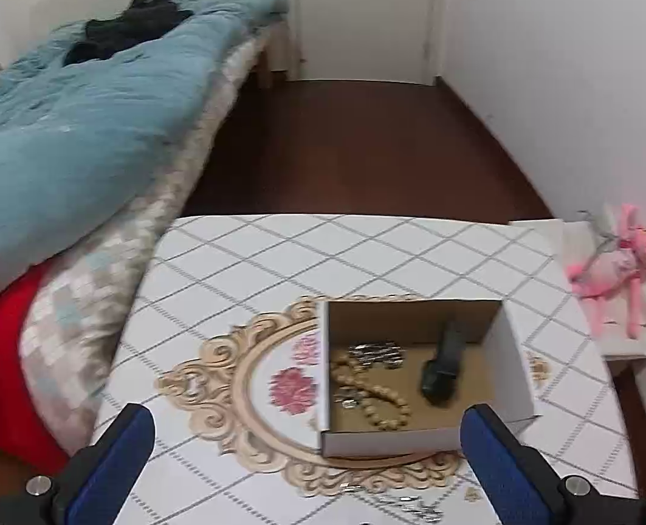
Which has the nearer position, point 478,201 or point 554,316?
point 554,316

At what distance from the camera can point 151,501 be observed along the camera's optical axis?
9.71 inches

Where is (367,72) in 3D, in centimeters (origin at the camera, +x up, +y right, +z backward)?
(119.5, 28.5, -211.2)

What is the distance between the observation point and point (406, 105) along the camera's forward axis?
74.39 inches

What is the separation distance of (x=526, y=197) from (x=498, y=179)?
170 millimetres

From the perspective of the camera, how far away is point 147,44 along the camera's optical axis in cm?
104.0

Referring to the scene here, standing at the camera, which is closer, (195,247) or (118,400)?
(118,400)

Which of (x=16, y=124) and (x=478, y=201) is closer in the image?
(x=16, y=124)

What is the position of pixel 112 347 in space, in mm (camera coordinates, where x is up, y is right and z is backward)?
(-99, -257, -396)

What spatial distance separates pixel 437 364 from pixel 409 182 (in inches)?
44.96

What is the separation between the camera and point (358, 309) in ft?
1.063

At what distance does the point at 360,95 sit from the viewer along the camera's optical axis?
195.5 centimetres

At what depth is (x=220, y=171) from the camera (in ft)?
4.558

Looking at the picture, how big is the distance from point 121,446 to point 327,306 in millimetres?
249

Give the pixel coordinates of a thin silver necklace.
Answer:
(409,505)

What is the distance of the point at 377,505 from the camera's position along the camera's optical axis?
257 millimetres

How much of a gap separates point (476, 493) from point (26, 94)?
4.884 feet

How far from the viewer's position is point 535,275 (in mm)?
439

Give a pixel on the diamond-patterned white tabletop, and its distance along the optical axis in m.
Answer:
(242,274), 0.430 m
